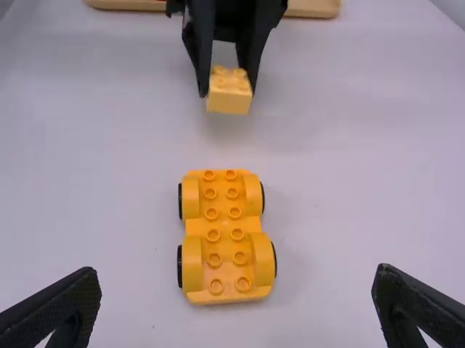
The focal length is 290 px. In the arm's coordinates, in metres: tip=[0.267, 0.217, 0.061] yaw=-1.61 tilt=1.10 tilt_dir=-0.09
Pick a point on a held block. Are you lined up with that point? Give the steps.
Held block: at (230, 98)
Spot straight below the gripper: (218, 331)
Gap right in the picture: about 0.001 m
Gap up in the picture: about 0.143 m
Picture right, in the arm's axes = (cos(yaw), sin(yaw)) = (cos(-1.61), sin(-1.61)) = (-0.039, -0.999)
Picture up, in the arm's axes = (-sin(yaw), cos(yaw)) = (0.999, -0.039)
Move = gap right * picture right + gap up * picture up = 0.001 * (-0.039, -0.999) + 0.143 * (0.999, -0.039) = (0.143, -0.007) m
Goal = tip + move = (0.267, 0.217) + (0.143, -0.007) = (0.410, 0.210) m
Length of the move = sqrt(0.143^2 + (-0.007)^2) = 0.143 m
Lined up (within 0.02 m)? 0.143 >= 0.02, so no
